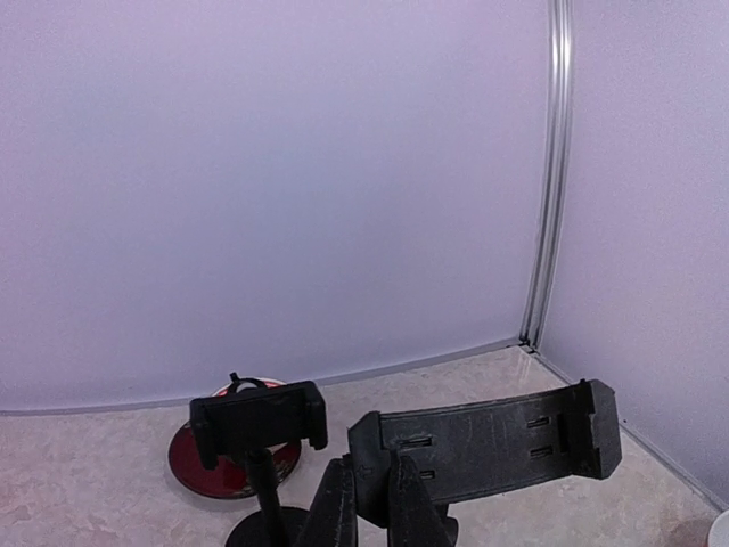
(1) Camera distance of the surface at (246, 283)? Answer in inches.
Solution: I'd say 20.8 in.
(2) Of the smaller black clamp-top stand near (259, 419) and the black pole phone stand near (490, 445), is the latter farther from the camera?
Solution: No
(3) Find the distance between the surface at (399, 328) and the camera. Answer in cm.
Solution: I'd estimate 63.5 cm.
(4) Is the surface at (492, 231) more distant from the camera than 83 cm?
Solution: No
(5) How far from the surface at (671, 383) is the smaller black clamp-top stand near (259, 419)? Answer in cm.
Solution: Close to 55.2 cm.
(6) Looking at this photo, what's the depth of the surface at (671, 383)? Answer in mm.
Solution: About 443 mm.
